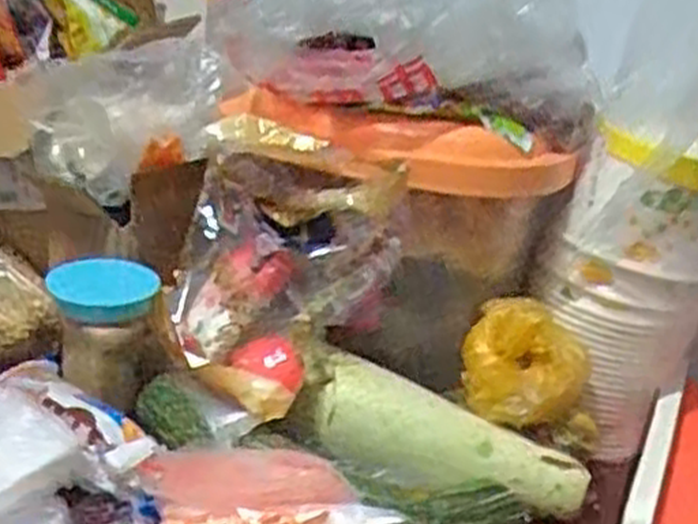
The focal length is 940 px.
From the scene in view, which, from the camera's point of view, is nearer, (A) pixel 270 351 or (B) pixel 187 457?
(B) pixel 187 457

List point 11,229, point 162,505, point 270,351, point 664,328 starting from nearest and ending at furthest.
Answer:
point 162,505 < point 270,351 < point 664,328 < point 11,229

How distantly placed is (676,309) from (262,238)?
0.33 m

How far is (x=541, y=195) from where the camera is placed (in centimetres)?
72.0

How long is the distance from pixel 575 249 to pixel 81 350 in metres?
0.38

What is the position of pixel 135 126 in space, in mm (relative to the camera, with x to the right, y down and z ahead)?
(-169, -108, 744)

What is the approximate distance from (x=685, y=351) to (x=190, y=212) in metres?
0.42

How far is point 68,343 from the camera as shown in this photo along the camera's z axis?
700 mm

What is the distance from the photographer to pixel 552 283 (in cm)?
73.1

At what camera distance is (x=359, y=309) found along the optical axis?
70.7 centimetres

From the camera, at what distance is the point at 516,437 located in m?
0.68

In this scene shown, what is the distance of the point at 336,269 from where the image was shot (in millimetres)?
690

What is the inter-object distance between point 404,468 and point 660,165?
0.937 ft

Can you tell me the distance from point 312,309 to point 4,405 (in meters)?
0.22

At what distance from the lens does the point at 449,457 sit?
2.212ft

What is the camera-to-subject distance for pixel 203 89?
2.604 feet

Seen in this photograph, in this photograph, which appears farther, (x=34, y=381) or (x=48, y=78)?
(x=48, y=78)

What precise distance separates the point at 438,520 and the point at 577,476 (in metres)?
0.12

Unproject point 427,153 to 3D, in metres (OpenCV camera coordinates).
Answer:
(0.055, -0.077, 0.667)

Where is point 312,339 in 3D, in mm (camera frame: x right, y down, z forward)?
(-26, 55, 677)

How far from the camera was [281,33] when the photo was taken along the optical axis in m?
0.68

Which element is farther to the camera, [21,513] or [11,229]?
[11,229]

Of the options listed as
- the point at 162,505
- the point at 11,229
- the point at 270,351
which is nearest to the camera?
the point at 162,505
